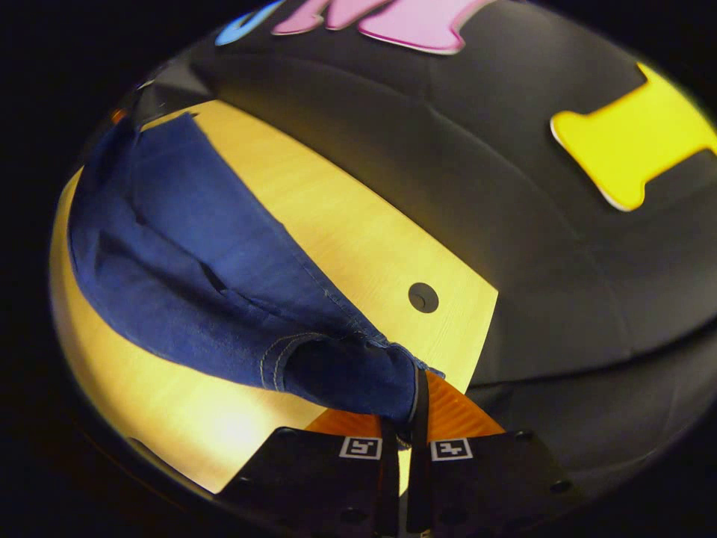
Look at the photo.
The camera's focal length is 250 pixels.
The surface at (504, 376) is farther from the camera than the surface at (488, 421) by 44.2 cm.
Of the surface at (517, 235) and the surface at (301, 193), the more distant from the viewpoint is the surface at (301, 193).
Measured from the camera, the surface at (465, 136) is 25.0 cm away.
